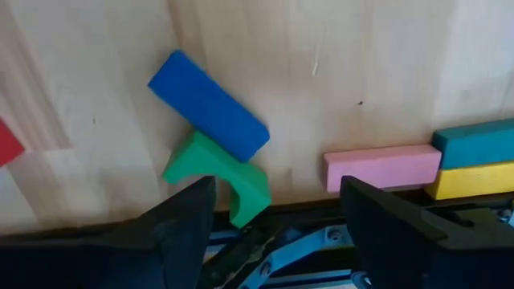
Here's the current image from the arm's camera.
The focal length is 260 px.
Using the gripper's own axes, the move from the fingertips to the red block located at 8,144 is 0.16 meters left, 0.00 meters up and 0.05 meters forward.
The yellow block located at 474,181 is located 0.16 meters from the end effector's fingertips.
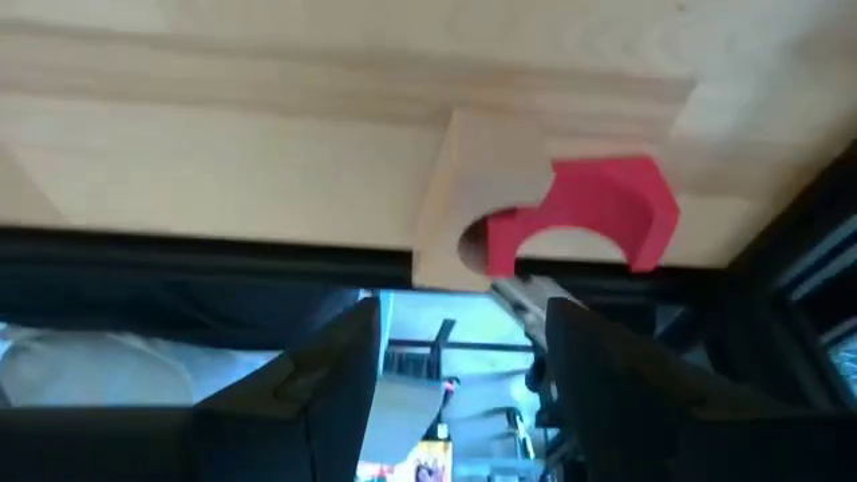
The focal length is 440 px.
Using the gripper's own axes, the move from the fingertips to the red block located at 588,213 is 0.04 meters right, 0.01 meters up and 0.05 meters forward.
